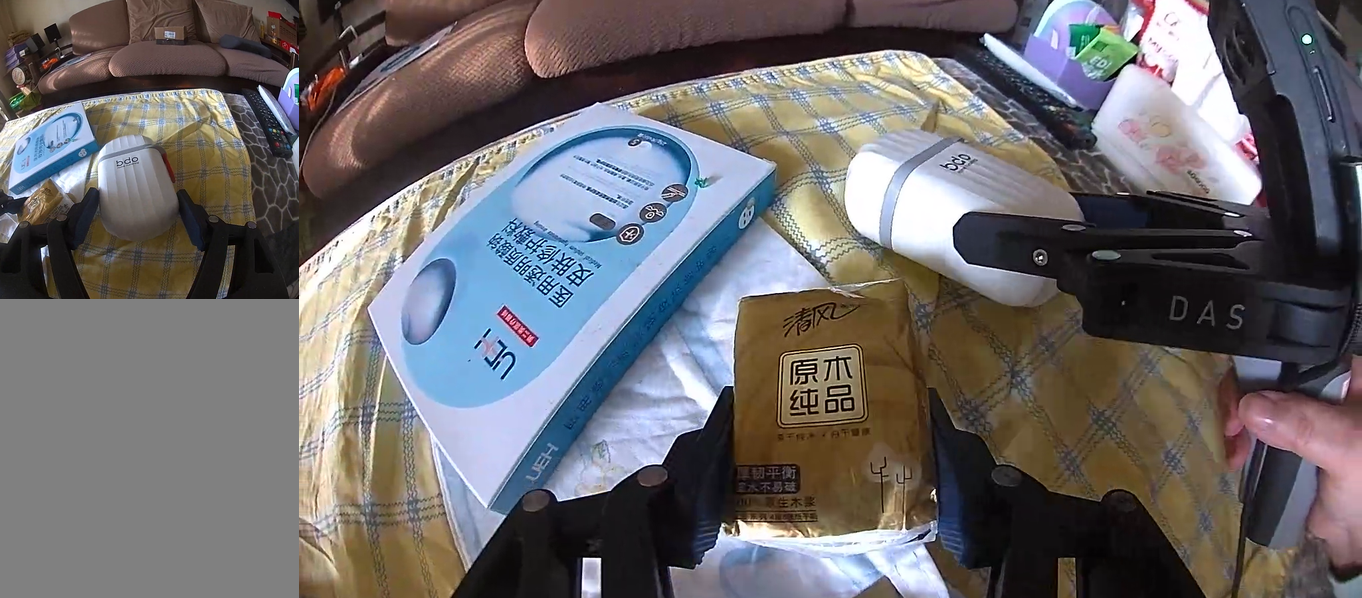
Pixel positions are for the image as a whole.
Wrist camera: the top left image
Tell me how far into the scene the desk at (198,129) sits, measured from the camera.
Maybe 19.9 cm.

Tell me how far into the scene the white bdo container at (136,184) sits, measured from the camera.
Maybe 10.9 cm.

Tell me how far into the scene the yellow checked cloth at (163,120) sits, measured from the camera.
Maybe 22.0 cm.

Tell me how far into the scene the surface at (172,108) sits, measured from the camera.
Maybe 23.6 cm.

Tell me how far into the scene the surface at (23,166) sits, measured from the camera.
Maybe 16.7 cm.

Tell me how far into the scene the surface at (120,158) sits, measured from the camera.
Maybe 12.8 cm.

